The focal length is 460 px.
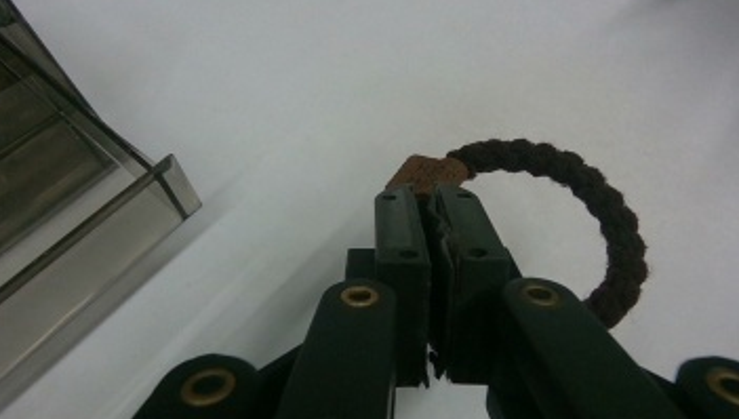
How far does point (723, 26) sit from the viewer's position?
9.74 inches

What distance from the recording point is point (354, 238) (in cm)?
18.3

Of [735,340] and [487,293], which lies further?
[735,340]

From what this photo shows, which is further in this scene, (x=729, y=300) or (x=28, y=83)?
(x=729, y=300)

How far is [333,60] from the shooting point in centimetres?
23.0

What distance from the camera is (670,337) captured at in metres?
0.166

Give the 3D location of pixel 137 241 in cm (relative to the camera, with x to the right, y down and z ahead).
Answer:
(-6.8, 0.9, 13.6)

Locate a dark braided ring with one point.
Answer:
[575,209]

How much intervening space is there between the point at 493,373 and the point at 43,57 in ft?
0.521

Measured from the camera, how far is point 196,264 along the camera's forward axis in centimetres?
17.7

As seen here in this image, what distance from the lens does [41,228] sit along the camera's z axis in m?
0.181

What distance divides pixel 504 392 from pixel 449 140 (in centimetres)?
14.6

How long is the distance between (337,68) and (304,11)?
1.81 inches

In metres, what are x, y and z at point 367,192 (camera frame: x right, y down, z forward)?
(-0.001, -0.007, 0.193)

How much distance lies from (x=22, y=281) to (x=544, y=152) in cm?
12.6

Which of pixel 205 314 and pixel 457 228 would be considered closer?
pixel 457 228

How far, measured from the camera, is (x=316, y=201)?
0.626ft

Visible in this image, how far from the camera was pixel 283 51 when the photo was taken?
232 millimetres
